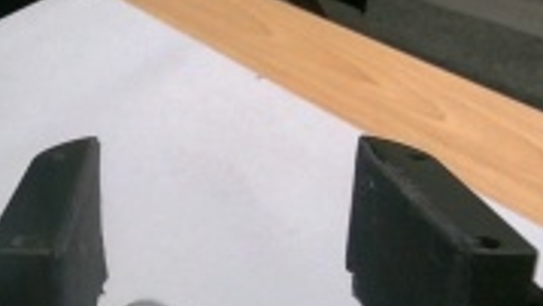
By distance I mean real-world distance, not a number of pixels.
A straight line from point 338,146 to point 71,53 would be 19.4 centimetres long.
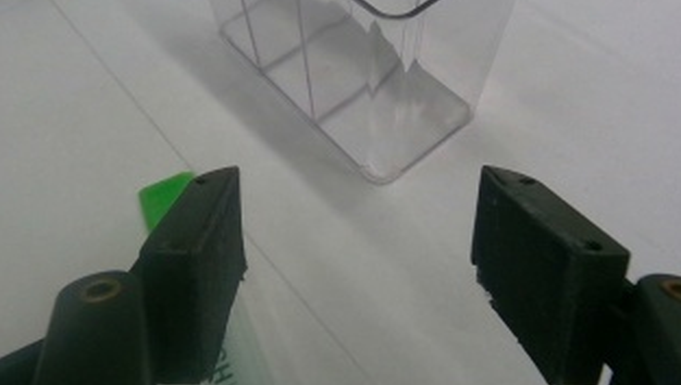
A straight line from point 249,225 to point 405,90 would be 8.3 centimetres long.
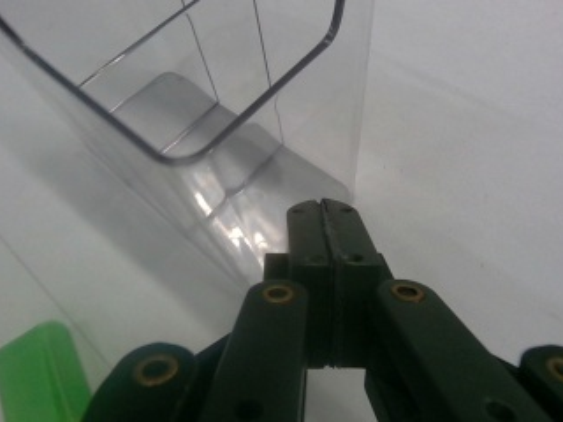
A straight line from point 349,203 to point 6,169 would be 16.7 centimetres long.
